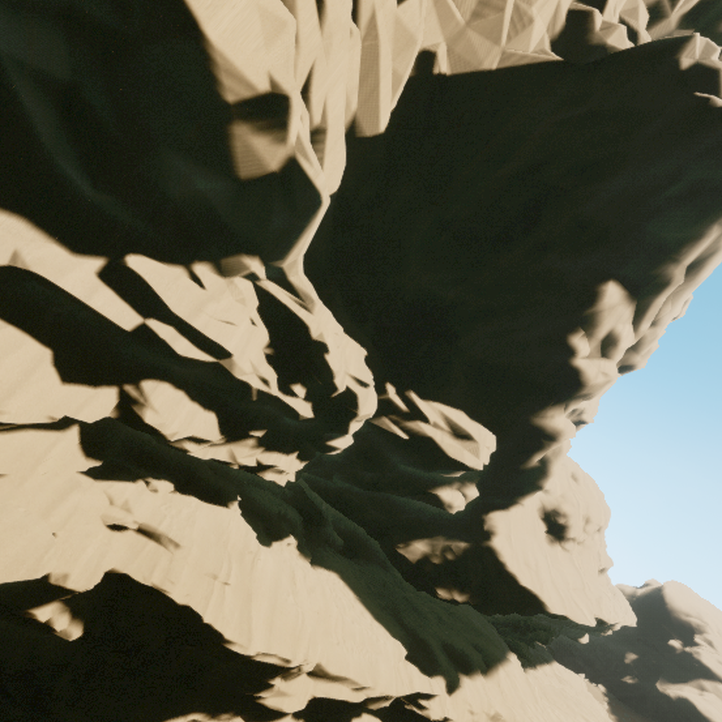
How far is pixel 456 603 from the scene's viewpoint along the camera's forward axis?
2347cm

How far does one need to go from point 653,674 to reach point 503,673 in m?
59.0

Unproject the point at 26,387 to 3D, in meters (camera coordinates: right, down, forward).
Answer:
(-7.03, 0.53, 8.93)

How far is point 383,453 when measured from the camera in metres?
21.8

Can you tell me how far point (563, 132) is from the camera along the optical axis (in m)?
17.6

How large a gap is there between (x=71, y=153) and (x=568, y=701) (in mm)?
40031

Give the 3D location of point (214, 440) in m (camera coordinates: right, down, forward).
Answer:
(-4.73, 2.55, 13.76)

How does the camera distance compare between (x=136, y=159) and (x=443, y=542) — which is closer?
(x=136, y=159)

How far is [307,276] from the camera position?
50.2ft

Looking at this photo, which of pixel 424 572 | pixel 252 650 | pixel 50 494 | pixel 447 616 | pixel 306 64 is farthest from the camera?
pixel 447 616

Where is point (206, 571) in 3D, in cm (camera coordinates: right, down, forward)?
(-469, 639, 1317)

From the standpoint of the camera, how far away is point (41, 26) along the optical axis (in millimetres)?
6100

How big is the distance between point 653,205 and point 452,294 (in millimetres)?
10123

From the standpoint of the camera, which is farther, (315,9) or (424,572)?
(424,572)

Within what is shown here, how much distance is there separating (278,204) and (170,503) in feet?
33.7

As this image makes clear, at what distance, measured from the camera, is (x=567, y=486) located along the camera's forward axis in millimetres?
31497

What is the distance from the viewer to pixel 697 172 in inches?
716

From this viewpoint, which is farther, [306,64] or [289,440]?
[289,440]

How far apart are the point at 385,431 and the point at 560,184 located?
13.9 metres

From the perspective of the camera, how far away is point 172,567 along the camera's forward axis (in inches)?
481

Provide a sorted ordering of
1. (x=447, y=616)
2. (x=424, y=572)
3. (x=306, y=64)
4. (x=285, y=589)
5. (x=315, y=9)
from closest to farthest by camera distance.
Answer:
(x=315, y=9) < (x=306, y=64) < (x=285, y=589) < (x=424, y=572) < (x=447, y=616)

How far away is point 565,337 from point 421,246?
30.0 ft

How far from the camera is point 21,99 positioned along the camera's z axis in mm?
7304
